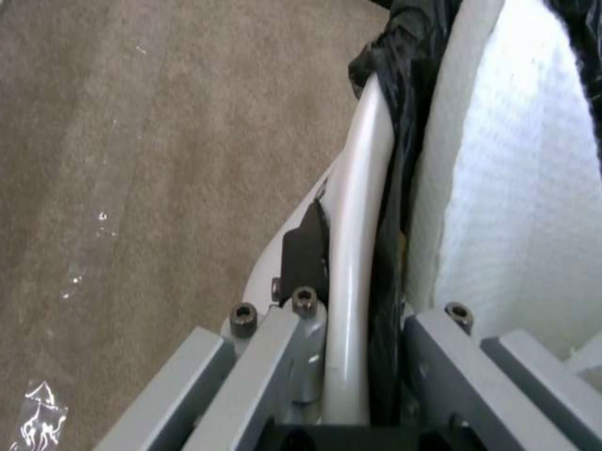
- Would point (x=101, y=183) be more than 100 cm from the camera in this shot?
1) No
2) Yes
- 1
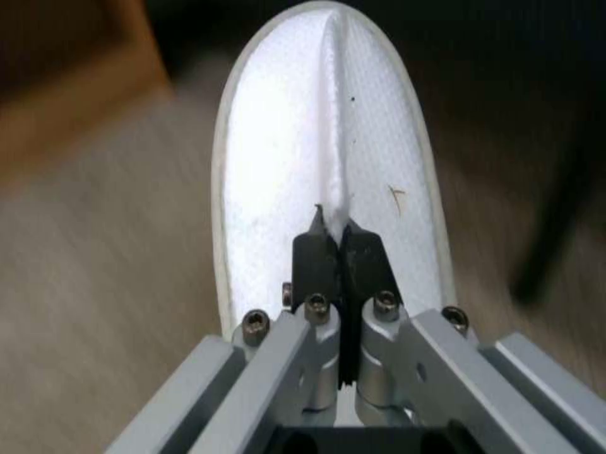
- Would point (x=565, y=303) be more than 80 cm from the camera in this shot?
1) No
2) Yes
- 1
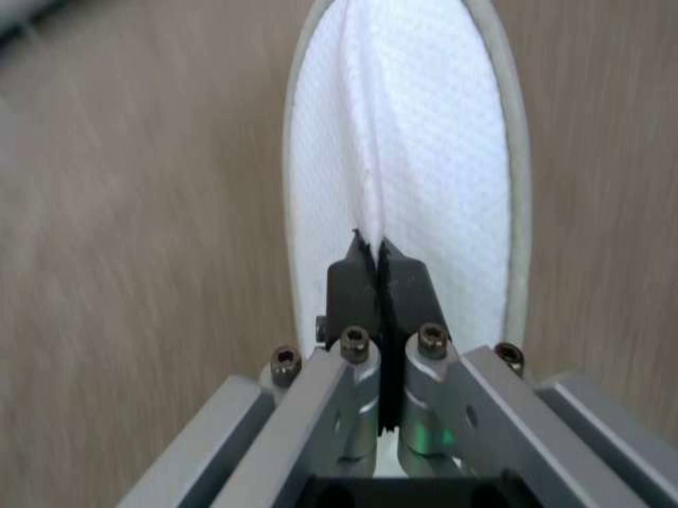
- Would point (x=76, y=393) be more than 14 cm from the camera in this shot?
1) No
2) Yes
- 2
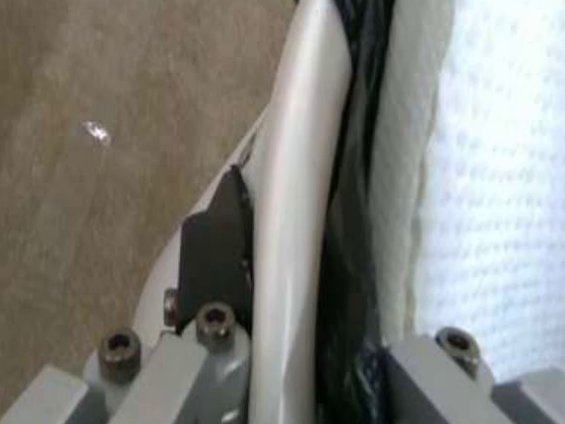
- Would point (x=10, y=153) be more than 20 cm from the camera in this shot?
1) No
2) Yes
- 2
